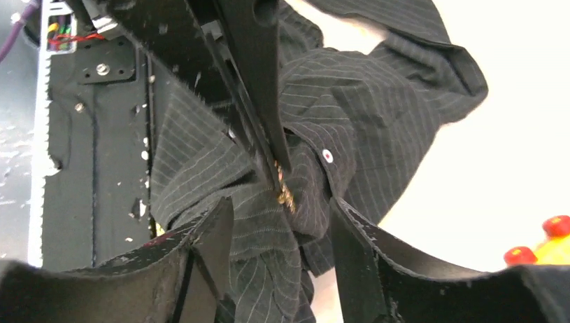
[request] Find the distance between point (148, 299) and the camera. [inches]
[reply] roughly 2.5 inches
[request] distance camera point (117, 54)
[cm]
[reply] roughly 37.6 centimetres
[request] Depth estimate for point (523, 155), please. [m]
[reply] roughly 0.374 metres
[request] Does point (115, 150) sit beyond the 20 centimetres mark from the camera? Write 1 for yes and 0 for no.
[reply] 1
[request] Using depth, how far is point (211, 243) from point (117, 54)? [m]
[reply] roughly 0.359 metres
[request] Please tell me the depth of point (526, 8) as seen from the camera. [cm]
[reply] roughly 42.5 centimetres
